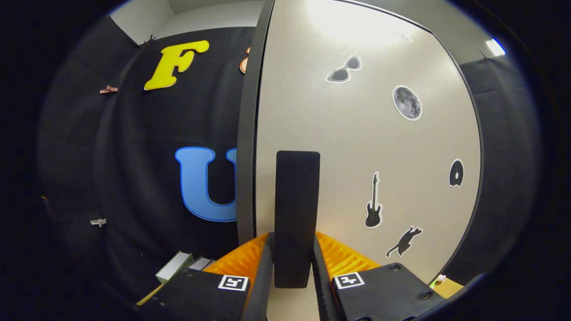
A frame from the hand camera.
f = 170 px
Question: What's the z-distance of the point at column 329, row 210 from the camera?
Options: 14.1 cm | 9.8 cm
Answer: 14.1 cm

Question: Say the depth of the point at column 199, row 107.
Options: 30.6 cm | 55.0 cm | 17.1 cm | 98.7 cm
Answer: 55.0 cm

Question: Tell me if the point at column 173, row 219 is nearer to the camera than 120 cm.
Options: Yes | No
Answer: Yes

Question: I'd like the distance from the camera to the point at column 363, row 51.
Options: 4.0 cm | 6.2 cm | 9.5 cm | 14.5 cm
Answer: 14.5 cm

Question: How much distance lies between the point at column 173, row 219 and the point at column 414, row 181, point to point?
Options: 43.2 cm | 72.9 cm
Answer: 72.9 cm

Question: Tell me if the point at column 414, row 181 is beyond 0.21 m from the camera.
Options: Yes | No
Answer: No

